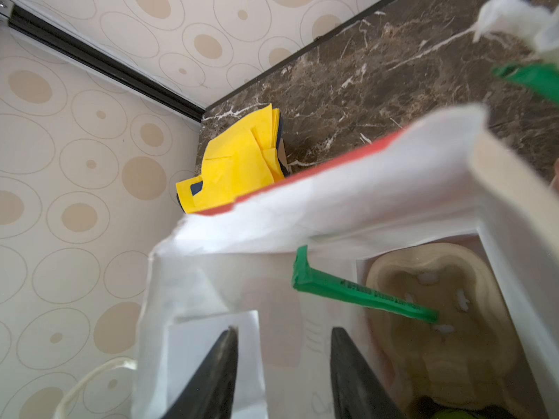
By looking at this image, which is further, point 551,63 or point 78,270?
point 78,270

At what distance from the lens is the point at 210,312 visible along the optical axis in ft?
0.369

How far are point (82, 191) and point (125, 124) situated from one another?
7.09 inches

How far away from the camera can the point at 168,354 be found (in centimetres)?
9.9

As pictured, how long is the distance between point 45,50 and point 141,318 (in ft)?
2.193

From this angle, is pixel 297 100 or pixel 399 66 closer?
pixel 399 66

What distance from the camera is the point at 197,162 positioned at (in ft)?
2.115

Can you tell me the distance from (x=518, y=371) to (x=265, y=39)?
22.17 inches

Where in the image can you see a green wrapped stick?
[362, 298]

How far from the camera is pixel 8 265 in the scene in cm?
42.9

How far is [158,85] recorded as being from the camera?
24.31 inches

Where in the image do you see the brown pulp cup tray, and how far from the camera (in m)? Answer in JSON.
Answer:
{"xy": [445, 309], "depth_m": 0.231}

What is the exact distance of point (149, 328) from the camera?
98 mm

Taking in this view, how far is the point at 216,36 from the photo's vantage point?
47.3 cm

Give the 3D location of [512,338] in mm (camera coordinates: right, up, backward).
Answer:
(174, -90, -173)

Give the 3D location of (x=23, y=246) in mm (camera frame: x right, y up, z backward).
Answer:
(-478, -64, -444)

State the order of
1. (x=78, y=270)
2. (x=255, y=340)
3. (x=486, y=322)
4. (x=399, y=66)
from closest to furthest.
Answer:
1. (x=255, y=340)
2. (x=486, y=322)
3. (x=399, y=66)
4. (x=78, y=270)

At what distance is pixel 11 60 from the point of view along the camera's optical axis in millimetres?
447

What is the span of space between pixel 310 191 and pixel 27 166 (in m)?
0.634
